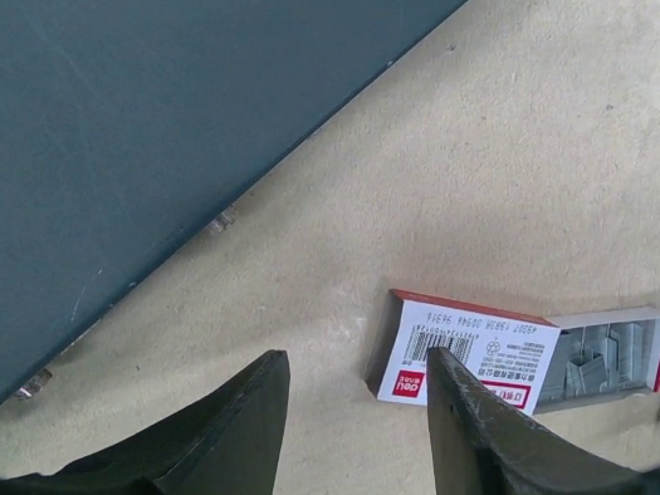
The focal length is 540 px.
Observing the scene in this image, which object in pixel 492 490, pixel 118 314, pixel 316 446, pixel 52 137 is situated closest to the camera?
pixel 492 490

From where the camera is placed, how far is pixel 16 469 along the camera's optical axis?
17.8 centimetres

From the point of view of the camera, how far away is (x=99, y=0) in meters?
0.119

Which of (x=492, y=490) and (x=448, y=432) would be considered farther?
(x=448, y=432)

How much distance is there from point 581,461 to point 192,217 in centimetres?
9.8

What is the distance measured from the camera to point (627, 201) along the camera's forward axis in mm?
213

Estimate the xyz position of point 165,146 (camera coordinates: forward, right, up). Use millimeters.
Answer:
(127, -37, 23)

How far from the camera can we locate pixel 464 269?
0.201 m

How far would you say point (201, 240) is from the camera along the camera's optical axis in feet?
0.582

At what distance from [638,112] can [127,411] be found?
219 millimetres

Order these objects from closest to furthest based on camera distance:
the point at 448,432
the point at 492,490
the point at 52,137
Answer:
the point at 492,490, the point at 448,432, the point at 52,137

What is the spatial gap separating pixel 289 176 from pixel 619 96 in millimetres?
133

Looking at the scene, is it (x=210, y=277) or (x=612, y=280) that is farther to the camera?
(x=612, y=280)

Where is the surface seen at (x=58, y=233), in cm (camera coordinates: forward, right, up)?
(12.6, -6.0, 0.3)

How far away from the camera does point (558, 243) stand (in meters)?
0.209

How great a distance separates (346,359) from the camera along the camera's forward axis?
0.197 meters

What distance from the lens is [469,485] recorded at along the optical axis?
2.91 inches

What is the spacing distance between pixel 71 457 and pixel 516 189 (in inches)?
7.08

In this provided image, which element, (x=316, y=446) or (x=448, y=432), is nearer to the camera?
(x=448, y=432)

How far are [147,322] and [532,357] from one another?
0.453 ft

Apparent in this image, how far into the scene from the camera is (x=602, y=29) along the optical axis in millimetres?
195

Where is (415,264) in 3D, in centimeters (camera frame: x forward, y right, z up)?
(19.6, 3.2, -0.6)

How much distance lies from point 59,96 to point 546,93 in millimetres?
158
